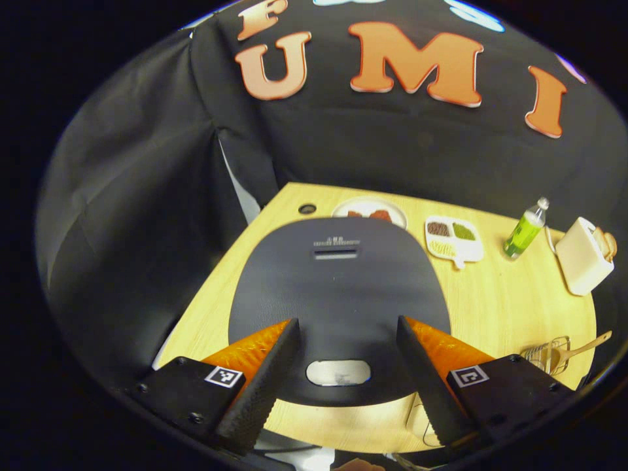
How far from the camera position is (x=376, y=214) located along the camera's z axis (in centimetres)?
58.9

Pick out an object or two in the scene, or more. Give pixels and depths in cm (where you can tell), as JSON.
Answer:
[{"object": "spoon", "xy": [580, 347]}, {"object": "rice cooker", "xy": [338, 288], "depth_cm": 19.8}, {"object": "pale oval button", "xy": [338, 373], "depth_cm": 13.4}]

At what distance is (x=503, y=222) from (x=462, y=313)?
43.5cm

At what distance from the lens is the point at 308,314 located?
18.0 centimetres

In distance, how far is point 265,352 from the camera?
103mm

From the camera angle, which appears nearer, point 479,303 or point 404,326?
point 404,326

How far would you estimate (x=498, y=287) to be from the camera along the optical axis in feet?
1.06

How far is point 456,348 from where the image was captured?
0.267 feet

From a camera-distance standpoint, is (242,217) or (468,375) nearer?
(468,375)

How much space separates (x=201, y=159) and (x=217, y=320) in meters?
0.78

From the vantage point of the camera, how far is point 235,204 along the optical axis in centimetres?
116.9

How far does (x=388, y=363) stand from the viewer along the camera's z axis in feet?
0.43

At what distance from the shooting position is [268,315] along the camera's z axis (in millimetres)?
183

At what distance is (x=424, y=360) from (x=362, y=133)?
66.0 centimetres

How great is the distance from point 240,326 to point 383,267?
0.16 meters

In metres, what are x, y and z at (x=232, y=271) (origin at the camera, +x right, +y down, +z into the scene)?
(-0.214, 0.103, 0.508)

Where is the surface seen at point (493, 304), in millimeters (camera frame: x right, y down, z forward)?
(371, 170, 295)

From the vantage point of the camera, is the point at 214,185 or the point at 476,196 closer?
the point at 476,196
